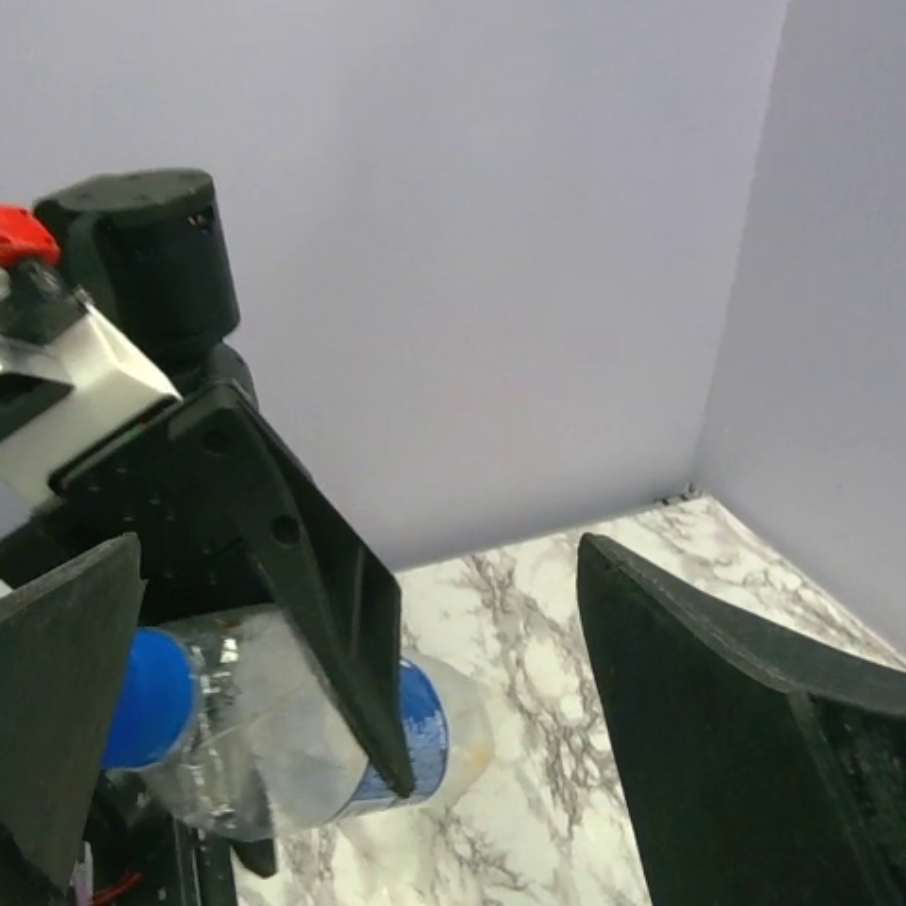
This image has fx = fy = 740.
Question: Relative to the bright blue cap at (155, 708), does the gripper go away from or toward it when sliding slightly right in the camera's view?
Answer: Away from.

Question: Suppose the image is mirrored so that its top and bottom trade places. Is the bottle at (225, 725) then on the right or left side?
Answer: Left.

